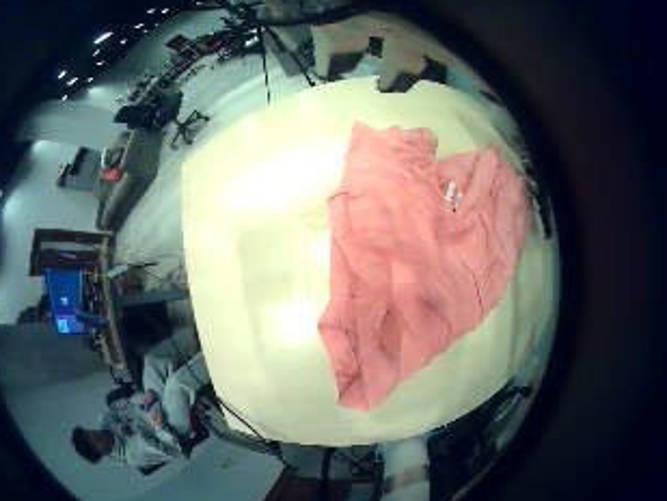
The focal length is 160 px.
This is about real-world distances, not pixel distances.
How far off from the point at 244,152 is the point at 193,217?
0.19m

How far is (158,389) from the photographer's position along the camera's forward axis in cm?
33.4

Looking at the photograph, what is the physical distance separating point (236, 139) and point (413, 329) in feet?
1.59

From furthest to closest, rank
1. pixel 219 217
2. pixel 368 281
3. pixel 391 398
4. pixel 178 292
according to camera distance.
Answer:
pixel 178 292 > pixel 219 217 > pixel 391 398 > pixel 368 281

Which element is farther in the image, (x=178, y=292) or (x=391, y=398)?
(x=178, y=292)

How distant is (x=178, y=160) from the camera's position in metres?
1.33

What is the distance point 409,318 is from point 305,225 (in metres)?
0.19

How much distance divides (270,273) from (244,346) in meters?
0.15

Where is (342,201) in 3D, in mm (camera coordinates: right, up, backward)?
(13, 61, -208)

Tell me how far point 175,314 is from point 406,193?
196.5 cm

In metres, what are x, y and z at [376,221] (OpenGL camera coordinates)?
(0.055, 0.036, -0.211)

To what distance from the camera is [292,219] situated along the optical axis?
0.25m

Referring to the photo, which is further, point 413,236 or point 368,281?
point 413,236

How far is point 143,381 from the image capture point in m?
0.30

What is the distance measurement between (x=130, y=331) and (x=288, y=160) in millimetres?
1988

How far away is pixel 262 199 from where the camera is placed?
0.866ft

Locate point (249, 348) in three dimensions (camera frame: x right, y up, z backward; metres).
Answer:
(-0.140, -0.177, -0.226)

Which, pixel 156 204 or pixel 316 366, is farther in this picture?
pixel 156 204

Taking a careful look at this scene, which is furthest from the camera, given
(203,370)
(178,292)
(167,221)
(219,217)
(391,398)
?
(167,221)

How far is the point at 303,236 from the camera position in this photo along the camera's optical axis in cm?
24.9

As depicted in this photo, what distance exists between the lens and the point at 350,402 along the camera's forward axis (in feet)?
0.48

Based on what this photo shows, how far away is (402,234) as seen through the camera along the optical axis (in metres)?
0.21

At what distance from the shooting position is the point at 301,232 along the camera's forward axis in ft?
0.82
